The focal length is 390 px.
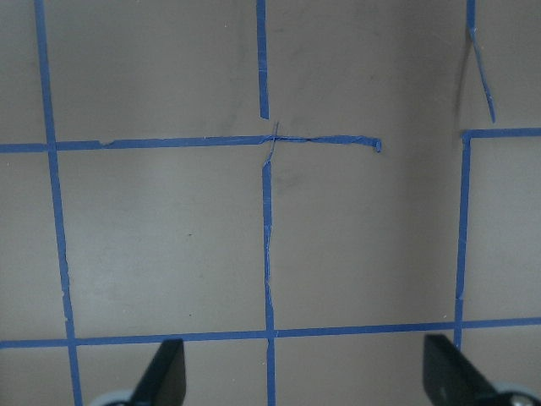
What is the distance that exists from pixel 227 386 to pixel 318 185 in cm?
27.9

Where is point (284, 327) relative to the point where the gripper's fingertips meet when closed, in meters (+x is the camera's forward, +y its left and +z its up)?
(0.331, -0.004, -0.097)

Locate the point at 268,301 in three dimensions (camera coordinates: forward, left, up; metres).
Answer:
(0.485, 0.004, -0.120)

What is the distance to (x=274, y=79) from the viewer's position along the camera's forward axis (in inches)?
17.55

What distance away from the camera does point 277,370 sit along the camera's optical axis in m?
0.500

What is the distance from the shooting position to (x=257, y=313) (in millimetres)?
487

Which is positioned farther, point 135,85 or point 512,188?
point 512,188

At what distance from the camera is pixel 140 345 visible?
0.488 metres

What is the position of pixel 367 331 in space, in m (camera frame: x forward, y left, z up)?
(0.495, -0.120, -0.160)

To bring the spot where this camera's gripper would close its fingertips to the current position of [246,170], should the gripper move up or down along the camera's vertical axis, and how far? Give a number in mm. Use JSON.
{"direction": "up", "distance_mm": 98}

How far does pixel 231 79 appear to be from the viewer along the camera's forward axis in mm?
444

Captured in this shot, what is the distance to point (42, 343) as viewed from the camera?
48.3 centimetres

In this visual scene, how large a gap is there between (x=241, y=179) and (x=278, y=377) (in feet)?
0.844

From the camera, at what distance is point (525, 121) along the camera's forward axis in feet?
1.515

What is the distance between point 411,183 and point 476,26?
190 mm

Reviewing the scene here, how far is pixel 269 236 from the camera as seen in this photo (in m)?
0.473

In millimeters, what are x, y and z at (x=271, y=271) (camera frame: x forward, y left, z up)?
(480, 0, -81)

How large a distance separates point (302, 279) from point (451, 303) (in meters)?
0.192

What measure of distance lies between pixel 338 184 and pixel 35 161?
13.87 inches

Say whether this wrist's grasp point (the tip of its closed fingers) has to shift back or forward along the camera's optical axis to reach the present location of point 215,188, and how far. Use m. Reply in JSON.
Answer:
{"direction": "forward", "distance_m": 0.302}

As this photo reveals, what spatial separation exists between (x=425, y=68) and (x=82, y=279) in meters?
0.475

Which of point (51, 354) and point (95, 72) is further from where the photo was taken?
point (51, 354)

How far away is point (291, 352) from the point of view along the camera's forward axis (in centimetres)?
49.6

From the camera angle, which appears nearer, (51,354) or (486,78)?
(486,78)

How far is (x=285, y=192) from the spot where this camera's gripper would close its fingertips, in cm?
31.4
